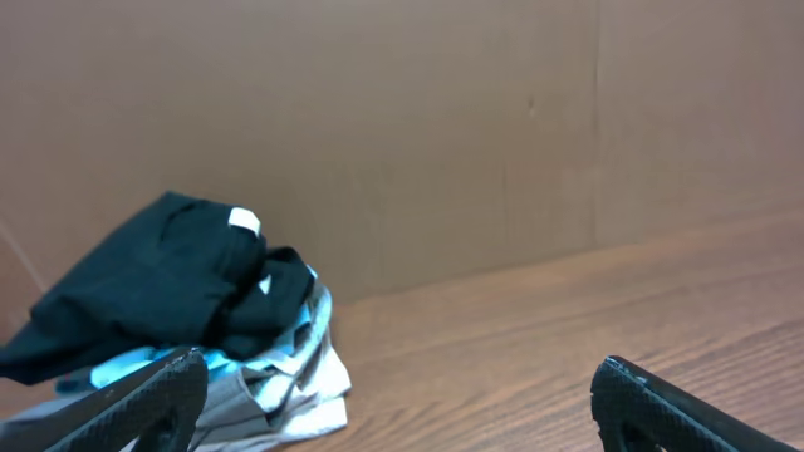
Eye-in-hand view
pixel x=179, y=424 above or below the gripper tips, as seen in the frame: below
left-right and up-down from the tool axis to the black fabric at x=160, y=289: 0.208 meters left and 0.128 meters down
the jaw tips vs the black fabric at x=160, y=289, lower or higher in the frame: lower
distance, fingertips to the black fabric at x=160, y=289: 0.327 meters
